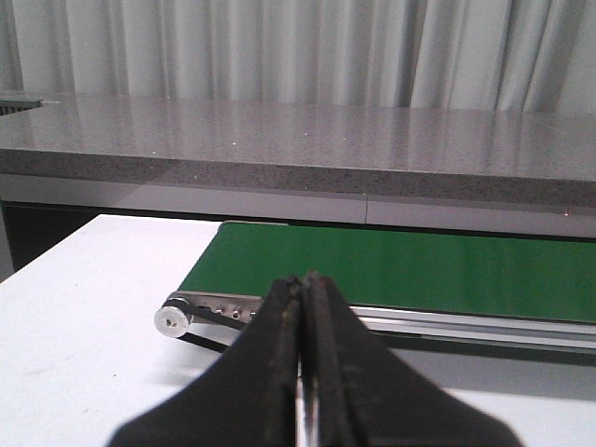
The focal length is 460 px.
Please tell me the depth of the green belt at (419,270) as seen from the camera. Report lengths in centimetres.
42.3cm
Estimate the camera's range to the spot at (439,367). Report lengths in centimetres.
40.3cm
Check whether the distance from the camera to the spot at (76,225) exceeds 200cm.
No
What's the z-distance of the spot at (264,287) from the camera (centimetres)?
39.2cm
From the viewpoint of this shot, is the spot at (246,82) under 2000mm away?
Yes
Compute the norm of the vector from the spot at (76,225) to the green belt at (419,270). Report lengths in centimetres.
57.8cm
